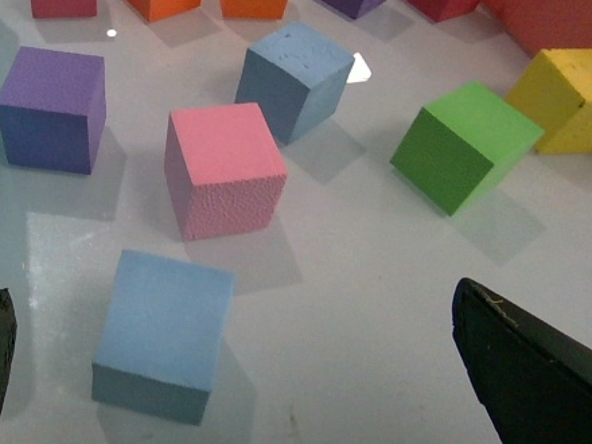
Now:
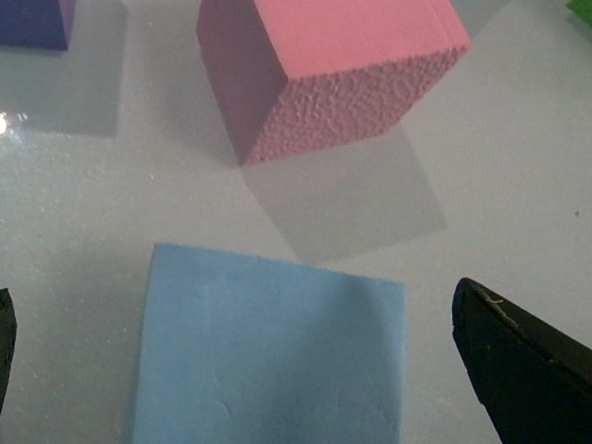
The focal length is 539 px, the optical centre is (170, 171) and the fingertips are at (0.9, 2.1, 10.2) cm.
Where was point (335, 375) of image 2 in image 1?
[196, 305]
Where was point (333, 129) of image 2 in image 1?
[230, 219]
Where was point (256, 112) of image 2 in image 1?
[185, 206]
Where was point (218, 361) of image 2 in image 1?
[144, 296]
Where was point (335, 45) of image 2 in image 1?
[218, 171]
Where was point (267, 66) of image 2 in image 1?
[186, 181]
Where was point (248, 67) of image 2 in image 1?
[181, 183]
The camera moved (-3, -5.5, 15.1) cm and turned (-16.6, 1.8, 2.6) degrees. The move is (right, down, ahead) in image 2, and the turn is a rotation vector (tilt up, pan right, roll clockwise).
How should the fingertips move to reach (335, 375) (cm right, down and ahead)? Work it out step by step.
In image 1: (196, 305)
Lens distortion: small
Without the rotation = (196, 305) rotated by (16.6, -1.8, -2.6) degrees = (181, 145)
Parallax in y = 145 - 375 = -230 px
Pixels from centre = 145 - 171 = -26 px
Depth = (focal length × move down - pixels from centre × move ahead) / parallax = (539 × (-5.5) - (-26) × 15.1) / (-230) = (-2964.5 - (-392.6)) / (-230) = -2571.9 / (-230) = 11.2 cm
Right of the camera = (x - centre x) × depth / focal length = (335 - 170) × 11.2 / 539 = 3.4 cm
Down from the camera = (y - centre y) × depth / focal length = (375 - 171) × 11.2 / 539 = 4.2 cm
Offset = (right, down, depth) - fingertips = (3.4, 4.2, 11.2) - (0.9, 2.1, 10.2) = (2.5, 2.1, 1.0) cm
Would the fingertips close on that exact spot? no
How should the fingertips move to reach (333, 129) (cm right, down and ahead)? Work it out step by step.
In image 1: (230, 219)
Lens distortion: small
Without the rotation = (230, 219) rotated by (16.6, -1.8, -2.6) degrees = (212, 59)
Parallax in x = 212 - 333 = -121 px
Pixels from centre = 212 - 170 = 42 px
Depth = (focal length × move right - pixels from centre × move ahead) / parallax = (539 × (-3) - 42 × 15.1) / (-121) = (-1617 - 634.2) / (-121) = -2251.2 / (-121) = 18.6 cm
Right of the camera = (x - centre x) × depth / focal length = (333 - 170) × 18.6 / 539 = 5.6 cm
Down from the camera = (y - centre y) × depth / focal length = (129 - 171) × 18.6 / 539 = -1.4 cm
Offset = (right, down, depth) - fingertips = (5.6, -1.4, 18.6) - (0.9, 2.1, 10.2) = (4.7, -3.5, 8.4) cm
Would the fingertips close on that exact spot? no
